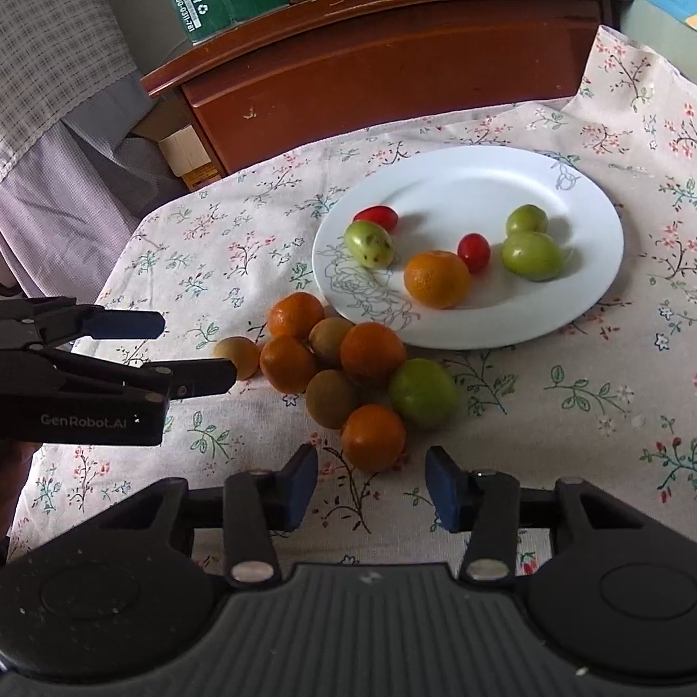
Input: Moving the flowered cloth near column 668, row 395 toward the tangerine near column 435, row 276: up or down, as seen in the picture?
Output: Up.
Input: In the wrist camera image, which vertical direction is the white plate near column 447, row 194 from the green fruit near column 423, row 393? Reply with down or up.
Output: Up.
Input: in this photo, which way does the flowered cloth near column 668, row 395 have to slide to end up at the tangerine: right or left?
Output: Left.
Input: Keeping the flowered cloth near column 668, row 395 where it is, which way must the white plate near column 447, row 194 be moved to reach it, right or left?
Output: Right.
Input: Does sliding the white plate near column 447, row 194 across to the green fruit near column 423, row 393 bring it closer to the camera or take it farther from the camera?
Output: Closer.
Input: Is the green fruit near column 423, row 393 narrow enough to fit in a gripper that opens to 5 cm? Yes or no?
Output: Yes.
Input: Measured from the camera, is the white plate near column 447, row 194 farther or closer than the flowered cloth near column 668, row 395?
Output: Farther.
